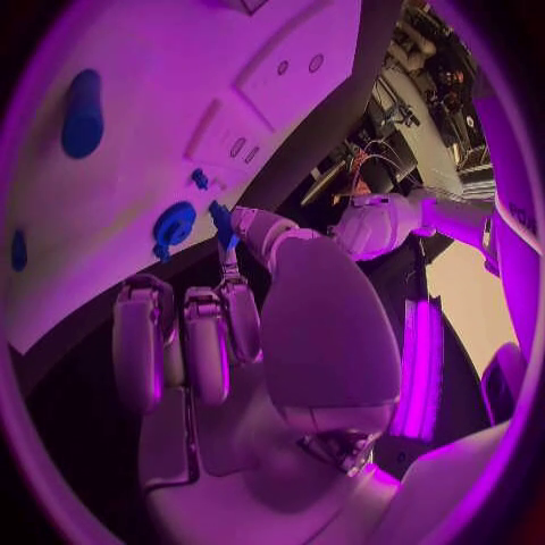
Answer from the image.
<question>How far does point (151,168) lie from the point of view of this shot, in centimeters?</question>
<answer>Approximately 9.4 centimeters</answer>
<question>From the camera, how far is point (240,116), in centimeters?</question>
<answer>Approximately 11.8 centimeters</answer>
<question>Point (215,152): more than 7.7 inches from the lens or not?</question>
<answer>Nope</answer>
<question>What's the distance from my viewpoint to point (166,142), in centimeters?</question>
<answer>Approximately 8.7 centimeters</answer>
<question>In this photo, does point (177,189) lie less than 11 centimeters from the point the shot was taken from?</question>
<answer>Nope</answer>
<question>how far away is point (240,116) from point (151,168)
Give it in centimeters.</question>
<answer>Approximately 9.0 centimeters</answer>
